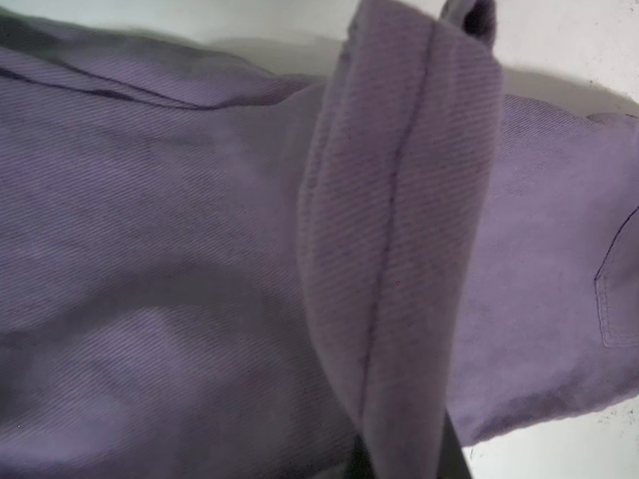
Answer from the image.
what is distance of the spot at pixel <605, 51> to the camera
I need it in cm. Use a full sentence.
Answer:
The distance between the lens and the spot at pixel <605, 51> is 23.1 cm.
Does the spot at pixel <601, 91> sit beyond the 50 cm mark from the camera?
Answer:
no
Who's farther from the camera here, the spot at pixel <616, 444> or the spot at pixel <146, 187>? Use a full sentence.
Answer:
Comparing the spot at pixel <146, 187> and the spot at pixel <616, 444>, the more distant object is the spot at pixel <616, 444>.
please estimate depth for the spot at pixel <161, 157>
I need it in cm. Use a full sentence.
Answer:
Relative to the camera, the spot at pixel <161, 157> sits at a depth of 18.5 cm.
Determine whether the spot at pixel <15, 57> is located at a distance greater than 10 cm from the camera.
Answer:
yes
how far apart the spot at pixel <601, 91> and the spot at pixel <146, 187>
I need it in cm. Use a full sentence.
Answer:
distance from the spot at pixel <601, 91> to the spot at pixel <146, 187> is roughly 30.2 cm
Is the separation between the spot at pixel <72, 173> and the camera under 30 cm?
Answer:
yes
distance from the spot at pixel <15, 57> to the spot at pixel <72, 173> in cm? Use a full sentence.
Answer:
A straight line from the spot at pixel <15, 57> to the spot at pixel <72, 173> would be 4.6 cm long.
